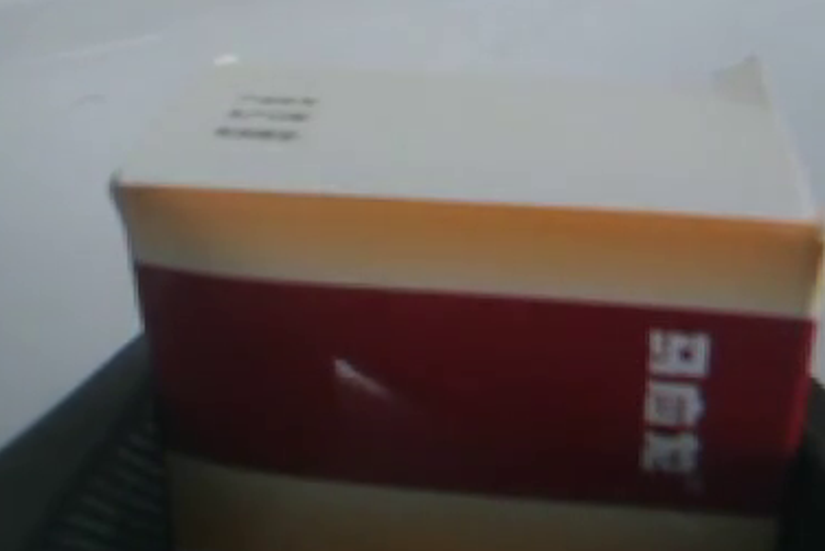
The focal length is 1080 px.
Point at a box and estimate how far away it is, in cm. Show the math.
Pixel: (483, 330)
Endpoints: (152, 343), (810, 343)
Apparent span = 810 - 152 = 658 px
Physical span ≈ 5.3 cm
Depth = focal length * physical span / apparent span = 1080 * 5.3 / 658 = 8.7 cm
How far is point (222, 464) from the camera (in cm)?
9.3
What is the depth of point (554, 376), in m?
0.085
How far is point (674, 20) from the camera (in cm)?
20.1
